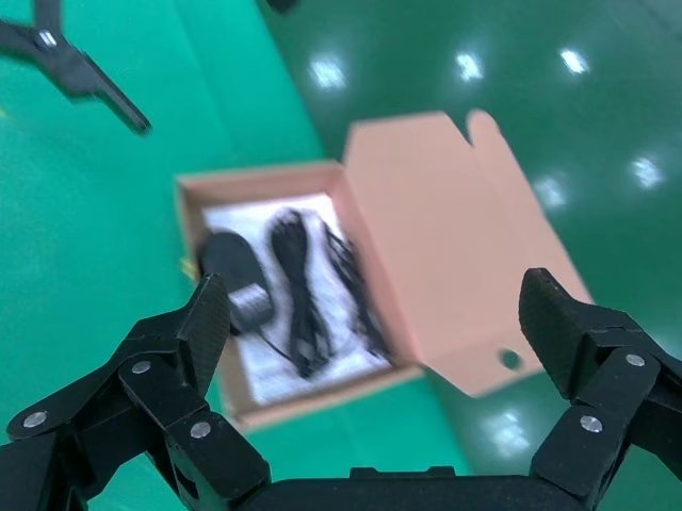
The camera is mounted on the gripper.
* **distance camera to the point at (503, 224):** 55.0 cm
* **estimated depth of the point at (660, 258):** 60.7 cm
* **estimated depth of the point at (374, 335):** 49.0 cm
